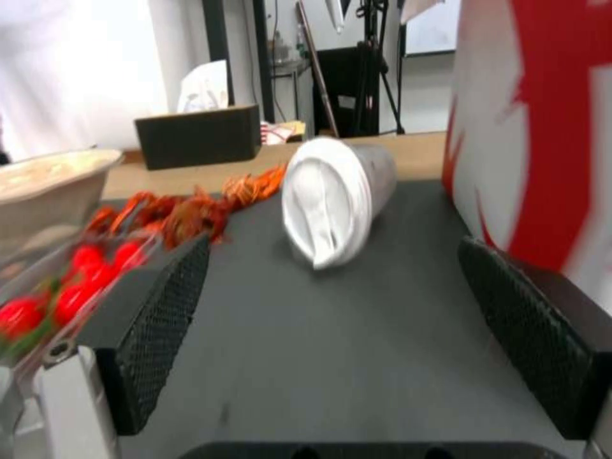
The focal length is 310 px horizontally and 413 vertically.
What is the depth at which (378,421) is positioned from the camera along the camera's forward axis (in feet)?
0.572

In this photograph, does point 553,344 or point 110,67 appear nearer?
point 553,344

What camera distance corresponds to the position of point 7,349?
8.91 inches

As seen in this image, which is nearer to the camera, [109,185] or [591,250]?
[591,250]

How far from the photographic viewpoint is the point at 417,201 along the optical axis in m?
0.395

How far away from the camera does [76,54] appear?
0.663m

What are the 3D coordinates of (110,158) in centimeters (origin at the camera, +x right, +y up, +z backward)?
(-27.5, 7.6, -42.5)

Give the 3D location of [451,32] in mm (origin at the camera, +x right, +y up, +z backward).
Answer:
(998, 1042, -2141)

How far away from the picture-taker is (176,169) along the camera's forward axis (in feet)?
2.066

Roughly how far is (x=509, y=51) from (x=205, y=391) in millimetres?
259

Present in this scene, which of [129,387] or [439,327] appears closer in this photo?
[129,387]

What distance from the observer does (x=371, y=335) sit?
225mm

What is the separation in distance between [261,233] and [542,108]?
0.280m

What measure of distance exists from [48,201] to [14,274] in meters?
0.068

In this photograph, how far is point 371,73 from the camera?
204.6cm

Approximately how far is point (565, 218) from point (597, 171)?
0.024 meters

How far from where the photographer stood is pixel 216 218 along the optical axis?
367 millimetres
